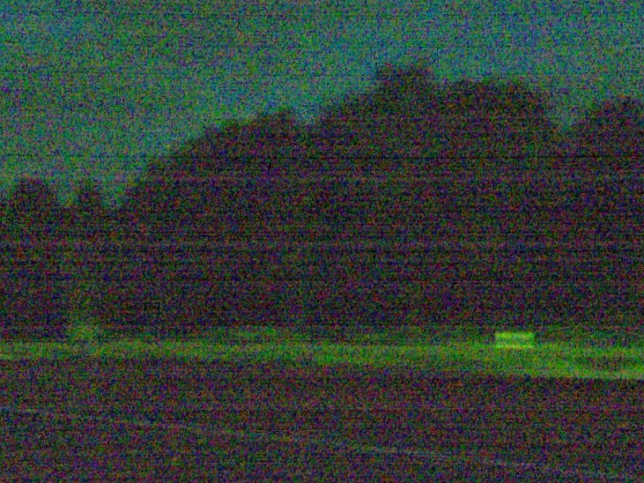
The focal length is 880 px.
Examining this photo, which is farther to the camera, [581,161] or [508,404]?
[581,161]

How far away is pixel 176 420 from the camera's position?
1418 centimetres

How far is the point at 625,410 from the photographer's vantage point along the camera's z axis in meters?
9.64

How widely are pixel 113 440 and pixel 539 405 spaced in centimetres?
564

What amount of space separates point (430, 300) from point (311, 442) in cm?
6612

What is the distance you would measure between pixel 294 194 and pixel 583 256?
2289 cm

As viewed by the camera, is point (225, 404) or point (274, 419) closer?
point (274, 419)

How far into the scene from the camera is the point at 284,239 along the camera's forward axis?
7020 cm

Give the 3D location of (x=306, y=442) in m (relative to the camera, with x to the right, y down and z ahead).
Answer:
(-0.20, 2.49, 11.10)

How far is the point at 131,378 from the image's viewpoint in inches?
641

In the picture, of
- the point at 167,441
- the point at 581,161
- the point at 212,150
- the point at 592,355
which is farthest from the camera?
the point at 212,150

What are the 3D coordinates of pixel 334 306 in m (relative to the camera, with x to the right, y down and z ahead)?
(1.16, 5.56, 77.26)

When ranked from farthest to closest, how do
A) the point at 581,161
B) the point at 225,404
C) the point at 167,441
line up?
the point at 581,161 → the point at 225,404 → the point at 167,441

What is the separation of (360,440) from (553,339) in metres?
26.2

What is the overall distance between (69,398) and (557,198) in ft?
159

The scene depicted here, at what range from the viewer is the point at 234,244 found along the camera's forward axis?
3128 inches

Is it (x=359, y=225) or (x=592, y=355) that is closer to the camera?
(x=592, y=355)

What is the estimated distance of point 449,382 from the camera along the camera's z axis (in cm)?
1137

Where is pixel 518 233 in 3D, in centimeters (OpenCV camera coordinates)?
(1529, -60, 6814)

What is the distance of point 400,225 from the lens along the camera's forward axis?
62859 mm

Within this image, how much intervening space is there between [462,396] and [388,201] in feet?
168

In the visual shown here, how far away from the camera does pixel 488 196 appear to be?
5903 cm

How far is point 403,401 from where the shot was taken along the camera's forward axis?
1186cm
